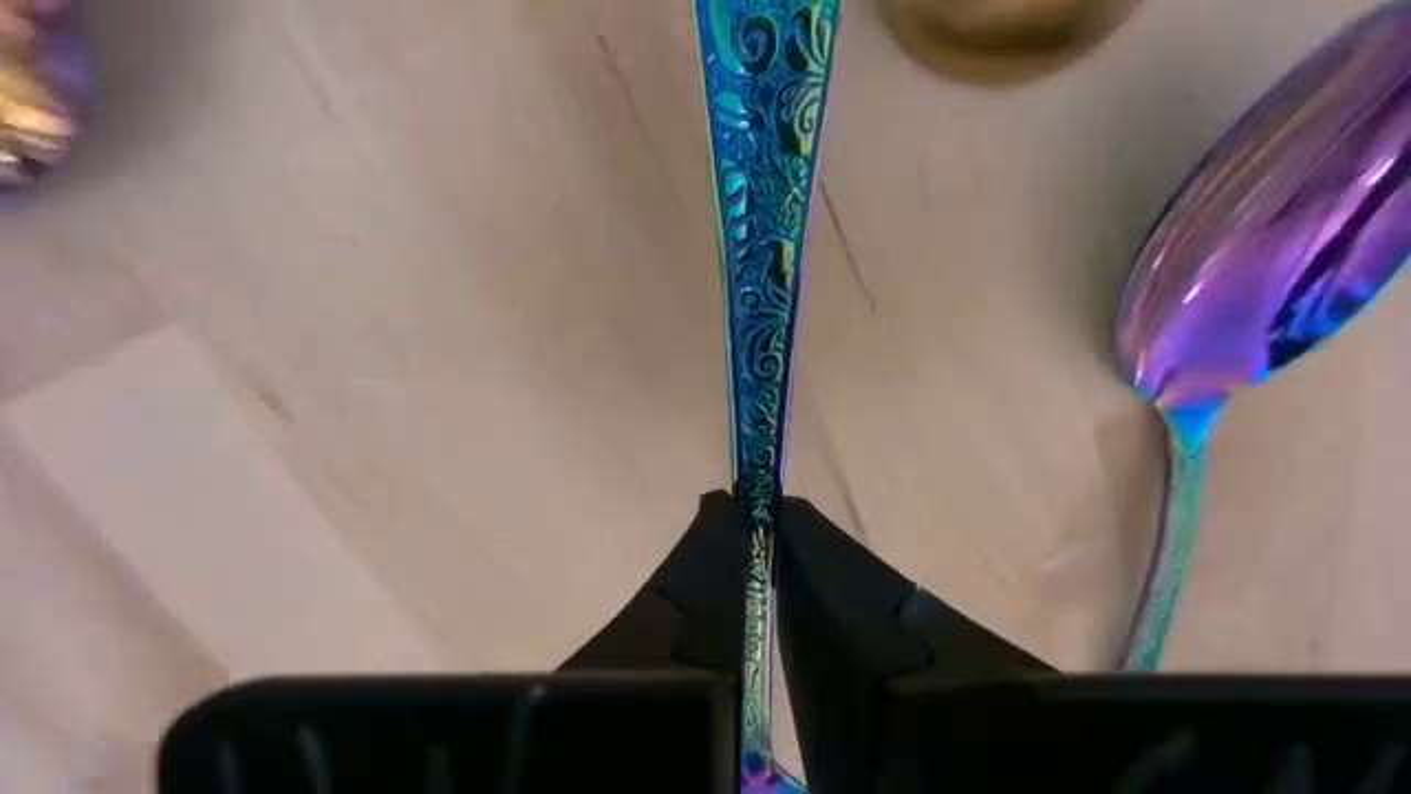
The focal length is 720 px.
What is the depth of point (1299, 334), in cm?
10.8
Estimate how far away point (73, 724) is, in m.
0.152
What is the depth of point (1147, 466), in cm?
13.3
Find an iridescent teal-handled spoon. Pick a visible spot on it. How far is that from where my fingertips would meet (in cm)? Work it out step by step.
Where the fingertips would meet: pixel (773, 521), depth ≈ 10.9 cm
Iridescent teal-handled spoon: pixel (1275, 245), depth ≈ 10.1 cm
Forward = object depth - fingertip depth = 10.1 - 10.9 = -0.8 cm
Right of the fingertips ≈ 7.1 cm
Down from the fingertips ≈ -4.0 cm
Total distance = sqrt(forward^2 + right^2 + down^2) = sqrt((-0.8)^2 + 7.1^2 + (-4.0)^2) = 8.2 cm
